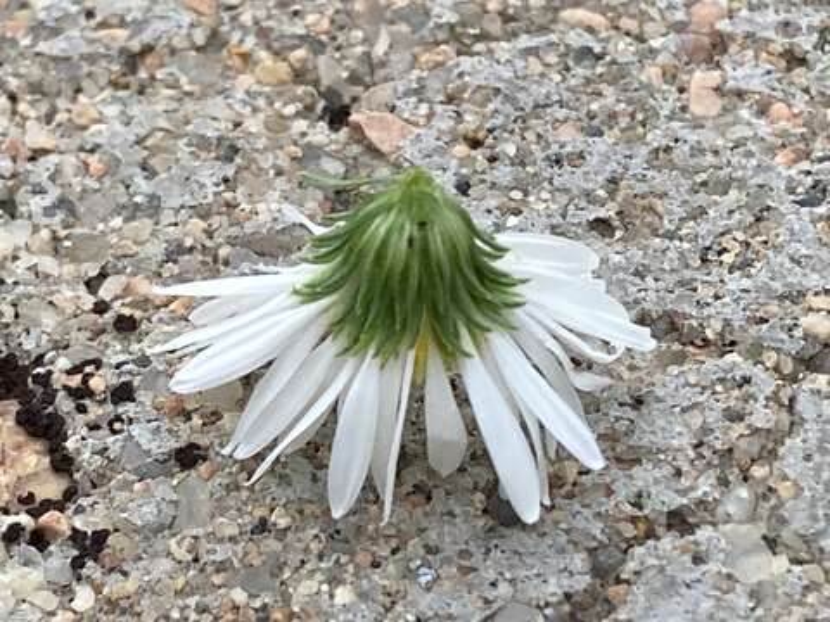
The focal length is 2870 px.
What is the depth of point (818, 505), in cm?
15.3
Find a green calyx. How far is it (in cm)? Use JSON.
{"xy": [410, 272], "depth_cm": 14.7}
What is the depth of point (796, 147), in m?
0.172
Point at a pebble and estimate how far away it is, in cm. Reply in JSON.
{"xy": [383, 130], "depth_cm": 17.4}
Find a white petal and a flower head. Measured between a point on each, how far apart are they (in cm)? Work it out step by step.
White petal: pixel (504, 439), depth ≈ 14.9 cm
Flower head: pixel (408, 336), depth ≈ 14.9 cm
Gap in the image plane ≈ 0.7 cm
Depth gap = 14.9 - 14.9 = 0.0 cm
Distance = √(gap in the image plane² + depth gap²) = √(0.7² + 0.0²) = 0.7 cm
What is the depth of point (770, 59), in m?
0.177
